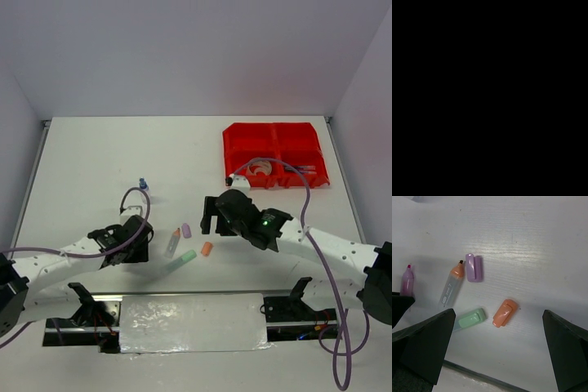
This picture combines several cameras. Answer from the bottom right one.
- Please report the left/right offset of the orange cap at 505,312 from the gripper.
- Right by 0.007 m
- Report the depth value at the orange cap at 505,312.
A: 0.244 m B: 0.066 m C: 0.127 m
- A: 0.244 m
